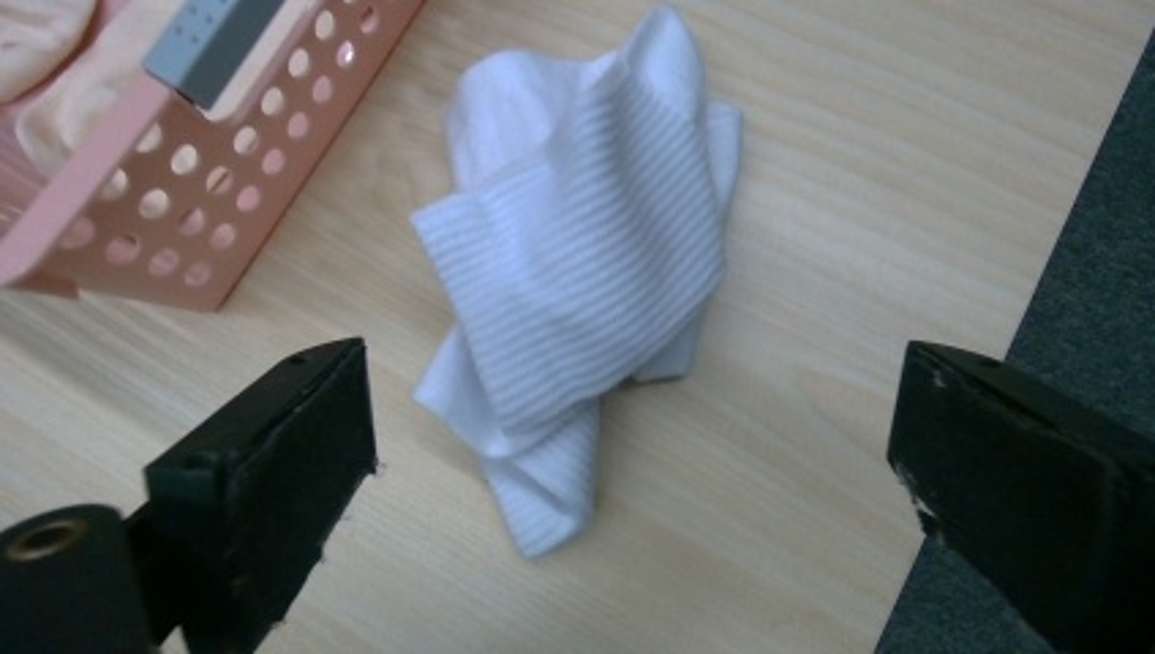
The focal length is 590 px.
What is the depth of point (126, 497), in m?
0.206
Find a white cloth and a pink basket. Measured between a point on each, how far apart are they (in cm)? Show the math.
White cloth: at (570, 238), depth ≈ 16.5 cm
Pink basket: at (145, 224), depth ≈ 16.4 cm
Offset in the image plane ≈ 11.9 cm
Depth offset = 16.5 − 16.4 = 0.1 cm
Total distance = √(offset in the image plane² + depth offset²) = √(11.9² + 0.1²) = 11.9 cm
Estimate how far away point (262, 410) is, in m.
0.070
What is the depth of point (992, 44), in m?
0.211
